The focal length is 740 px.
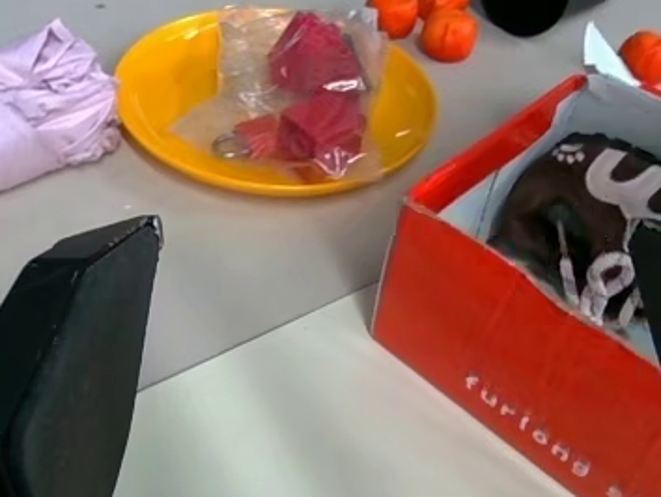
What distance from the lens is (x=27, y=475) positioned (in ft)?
0.206

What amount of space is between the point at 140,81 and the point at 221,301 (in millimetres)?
168

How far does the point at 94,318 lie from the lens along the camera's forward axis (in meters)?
0.077

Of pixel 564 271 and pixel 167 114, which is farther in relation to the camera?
pixel 167 114

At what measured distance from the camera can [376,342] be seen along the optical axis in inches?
13.20

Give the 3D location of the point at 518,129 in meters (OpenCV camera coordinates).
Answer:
(0.088, -0.056, 0.344)

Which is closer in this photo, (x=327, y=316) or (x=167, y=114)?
(x=327, y=316)

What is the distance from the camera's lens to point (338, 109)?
1.310 feet

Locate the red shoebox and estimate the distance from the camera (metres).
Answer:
(572,383), 0.256 metres

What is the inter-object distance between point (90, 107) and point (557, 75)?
0.332m

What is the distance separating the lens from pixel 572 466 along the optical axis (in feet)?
0.911

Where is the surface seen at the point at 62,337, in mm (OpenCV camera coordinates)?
(-25, 8, 70)

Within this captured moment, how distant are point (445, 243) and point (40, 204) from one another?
0.715 ft

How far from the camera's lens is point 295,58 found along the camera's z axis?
1.408 feet

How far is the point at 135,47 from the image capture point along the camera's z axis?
0.445 metres

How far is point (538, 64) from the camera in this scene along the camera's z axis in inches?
21.21

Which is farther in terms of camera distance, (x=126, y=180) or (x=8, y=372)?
(x=126, y=180)

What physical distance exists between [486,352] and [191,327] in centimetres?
13.1
